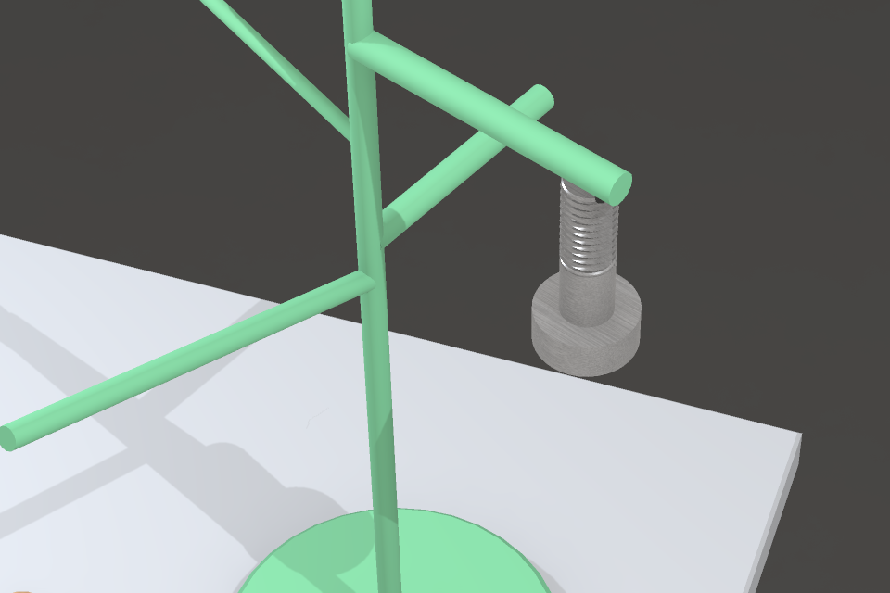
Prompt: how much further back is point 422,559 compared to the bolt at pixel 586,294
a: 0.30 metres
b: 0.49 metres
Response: a

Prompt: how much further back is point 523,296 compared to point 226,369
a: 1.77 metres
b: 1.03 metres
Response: b

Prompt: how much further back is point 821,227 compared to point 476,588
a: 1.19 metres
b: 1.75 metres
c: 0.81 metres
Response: a

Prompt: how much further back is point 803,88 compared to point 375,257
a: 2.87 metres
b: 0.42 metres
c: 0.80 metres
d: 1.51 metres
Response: d

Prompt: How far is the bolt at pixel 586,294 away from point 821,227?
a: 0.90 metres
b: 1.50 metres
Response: b

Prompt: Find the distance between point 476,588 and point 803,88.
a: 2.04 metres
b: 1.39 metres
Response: b

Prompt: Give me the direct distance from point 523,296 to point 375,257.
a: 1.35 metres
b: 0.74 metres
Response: a

